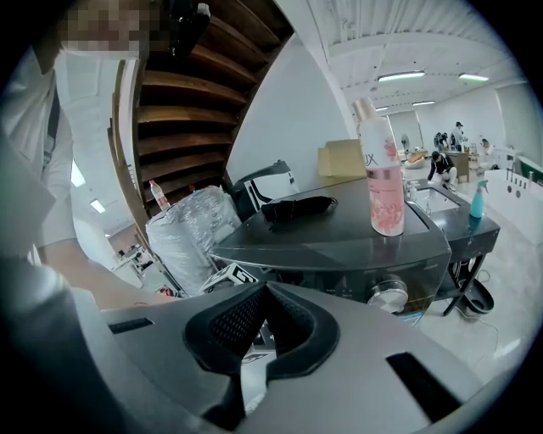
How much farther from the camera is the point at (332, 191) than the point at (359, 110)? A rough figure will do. by 36 cm
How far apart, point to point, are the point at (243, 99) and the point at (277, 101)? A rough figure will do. Approximately 39 cm.
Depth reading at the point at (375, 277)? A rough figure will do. About 14 cm from the camera.
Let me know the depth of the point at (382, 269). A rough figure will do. Estimated at 13 cm.
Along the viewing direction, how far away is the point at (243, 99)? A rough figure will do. Roughly 113 cm.
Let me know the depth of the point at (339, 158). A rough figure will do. The camera is 77 cm from the point at (339, 158).
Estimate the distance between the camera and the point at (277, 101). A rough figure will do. About 113 cm.
